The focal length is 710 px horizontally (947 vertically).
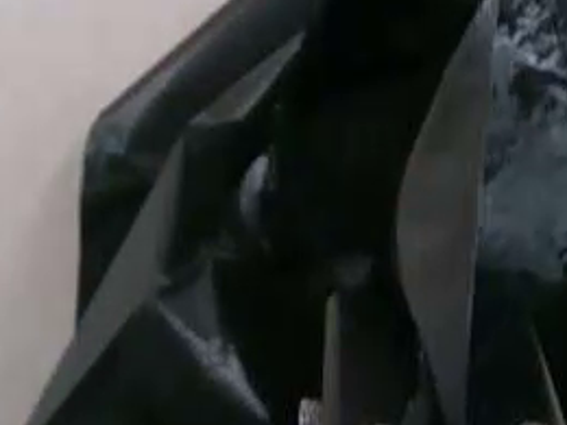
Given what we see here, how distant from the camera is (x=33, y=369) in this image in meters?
0.299

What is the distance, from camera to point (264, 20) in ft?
0.855

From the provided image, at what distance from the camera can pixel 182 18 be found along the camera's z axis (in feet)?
0.890

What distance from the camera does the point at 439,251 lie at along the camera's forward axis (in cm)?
11.7

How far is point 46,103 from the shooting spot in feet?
0.889

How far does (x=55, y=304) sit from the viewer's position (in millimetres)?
293

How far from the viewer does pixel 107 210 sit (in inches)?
10.69

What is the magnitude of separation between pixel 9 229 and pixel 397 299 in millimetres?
203

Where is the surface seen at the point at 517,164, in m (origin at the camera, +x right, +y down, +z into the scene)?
(0.044, -0.007, 0.128)

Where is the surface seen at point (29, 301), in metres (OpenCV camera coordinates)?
(-0.101, 0.027, 0.291)

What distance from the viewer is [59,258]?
288mm

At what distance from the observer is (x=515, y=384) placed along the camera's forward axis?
10.7 cm

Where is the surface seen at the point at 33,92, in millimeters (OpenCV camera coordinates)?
(-90, -32, 269)
